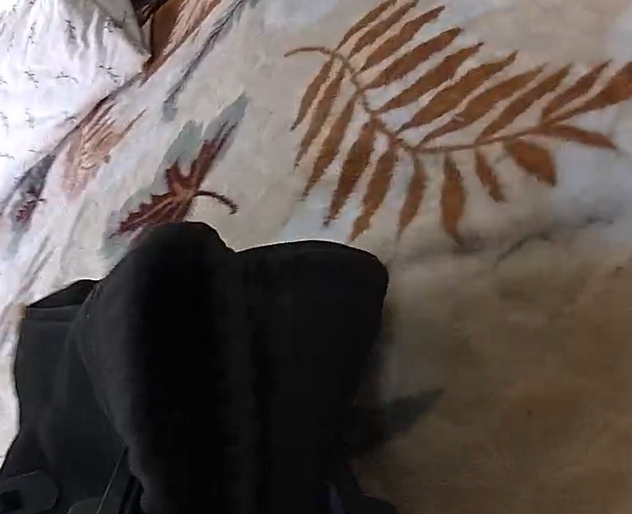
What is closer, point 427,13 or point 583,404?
point 583,404

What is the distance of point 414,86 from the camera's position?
0.20 meters

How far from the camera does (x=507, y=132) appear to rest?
160 millimetres

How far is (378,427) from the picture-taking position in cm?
14.4

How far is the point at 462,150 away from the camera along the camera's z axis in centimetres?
17.1

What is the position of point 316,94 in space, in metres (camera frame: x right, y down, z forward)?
(0.002, -0.084, 0.245)

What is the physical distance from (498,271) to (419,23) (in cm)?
13.9

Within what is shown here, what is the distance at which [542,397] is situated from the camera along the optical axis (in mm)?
117

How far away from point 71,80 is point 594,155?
0.47 metres

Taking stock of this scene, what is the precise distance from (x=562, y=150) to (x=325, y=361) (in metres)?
0.10

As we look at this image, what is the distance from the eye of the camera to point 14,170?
19.96 inches

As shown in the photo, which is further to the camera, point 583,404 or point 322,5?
point 322,5

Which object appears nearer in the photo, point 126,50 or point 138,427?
point 138,427

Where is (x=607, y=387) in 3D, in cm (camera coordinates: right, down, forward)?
(7.6, 2.9, 10.6)

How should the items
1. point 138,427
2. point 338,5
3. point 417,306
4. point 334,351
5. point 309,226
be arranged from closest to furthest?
point 138,427 → point 334,351 → point 417,306 → point 309,226 → point 338,5

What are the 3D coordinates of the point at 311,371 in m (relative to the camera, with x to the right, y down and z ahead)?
(-0.001, 0.028, 0.121)

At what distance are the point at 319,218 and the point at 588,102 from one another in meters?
0.12

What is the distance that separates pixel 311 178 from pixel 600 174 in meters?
0.12

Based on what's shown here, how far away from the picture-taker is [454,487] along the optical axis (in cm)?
12.0

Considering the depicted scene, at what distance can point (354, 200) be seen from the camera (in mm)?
196

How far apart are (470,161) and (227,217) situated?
0.13 metres

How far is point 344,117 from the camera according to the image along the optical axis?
223 millimetres

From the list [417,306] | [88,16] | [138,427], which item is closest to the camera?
[138,427]
